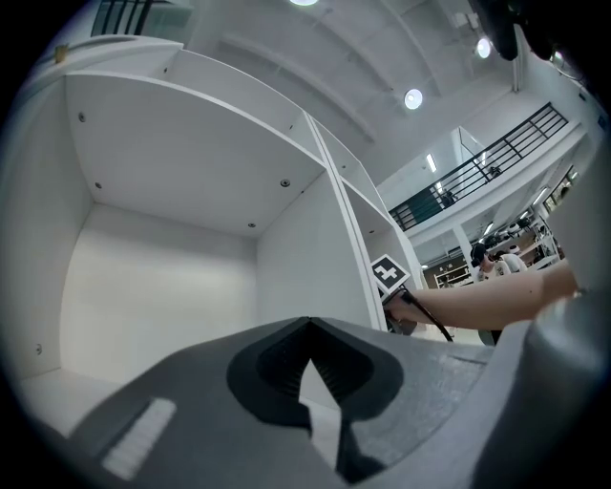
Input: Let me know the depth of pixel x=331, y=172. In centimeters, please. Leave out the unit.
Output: 19.9
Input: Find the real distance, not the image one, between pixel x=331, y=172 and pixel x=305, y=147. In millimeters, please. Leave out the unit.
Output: 107
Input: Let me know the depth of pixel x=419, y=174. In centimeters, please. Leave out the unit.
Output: 325.2
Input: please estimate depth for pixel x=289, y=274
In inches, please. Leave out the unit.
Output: 8.4
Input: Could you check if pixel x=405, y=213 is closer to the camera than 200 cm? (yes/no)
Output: No
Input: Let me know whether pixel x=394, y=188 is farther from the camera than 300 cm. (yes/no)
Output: Yes
